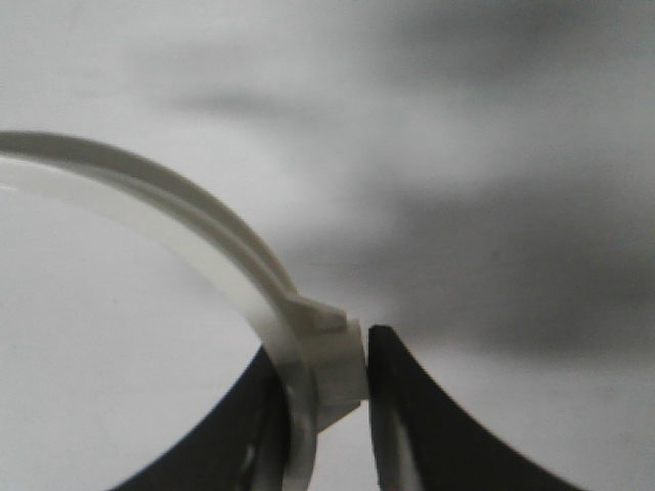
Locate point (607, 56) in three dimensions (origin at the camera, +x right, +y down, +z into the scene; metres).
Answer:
(0.082, -0.051, 0.148)

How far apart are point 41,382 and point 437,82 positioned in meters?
0.201

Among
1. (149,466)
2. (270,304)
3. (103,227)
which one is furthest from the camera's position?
(103,227)

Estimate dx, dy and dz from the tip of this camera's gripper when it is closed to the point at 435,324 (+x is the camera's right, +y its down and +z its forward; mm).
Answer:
(37, 1, 64)

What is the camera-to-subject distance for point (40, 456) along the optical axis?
23.1 centimetres

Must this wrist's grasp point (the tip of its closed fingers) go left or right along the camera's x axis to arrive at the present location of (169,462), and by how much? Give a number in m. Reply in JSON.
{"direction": "left", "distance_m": 0.023}

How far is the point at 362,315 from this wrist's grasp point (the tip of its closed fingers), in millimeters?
67

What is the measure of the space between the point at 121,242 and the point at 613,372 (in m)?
0.186

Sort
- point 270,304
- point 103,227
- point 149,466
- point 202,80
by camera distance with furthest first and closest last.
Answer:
point 103,227, point 202,80, point 270,304, point 149,466

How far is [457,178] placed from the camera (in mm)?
164

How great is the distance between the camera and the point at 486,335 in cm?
18.0

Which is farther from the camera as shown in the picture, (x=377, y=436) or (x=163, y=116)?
(x=163, y=116)

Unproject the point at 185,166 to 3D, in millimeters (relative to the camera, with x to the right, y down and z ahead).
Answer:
(-48, -23, 175)

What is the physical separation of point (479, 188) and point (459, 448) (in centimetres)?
10.9

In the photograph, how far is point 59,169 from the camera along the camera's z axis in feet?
0.278

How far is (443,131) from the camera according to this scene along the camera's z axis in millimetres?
159

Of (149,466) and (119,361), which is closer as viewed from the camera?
(149,466)

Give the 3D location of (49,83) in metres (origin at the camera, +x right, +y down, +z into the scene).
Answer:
(-0.094, -0.051, 0.174)

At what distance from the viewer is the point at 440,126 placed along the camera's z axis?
159 mm

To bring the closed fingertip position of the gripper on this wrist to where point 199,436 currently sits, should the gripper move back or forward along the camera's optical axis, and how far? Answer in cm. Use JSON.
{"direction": "back", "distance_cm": 4.3}

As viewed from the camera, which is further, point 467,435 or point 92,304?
point 92,304

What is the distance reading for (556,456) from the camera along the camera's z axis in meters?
0.193

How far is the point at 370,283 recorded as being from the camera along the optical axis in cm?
17.9

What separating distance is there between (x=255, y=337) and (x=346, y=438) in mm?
54

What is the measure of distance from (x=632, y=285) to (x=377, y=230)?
0.283 ft

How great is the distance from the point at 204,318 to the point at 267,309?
0.115m

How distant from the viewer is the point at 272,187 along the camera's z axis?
17.2cm
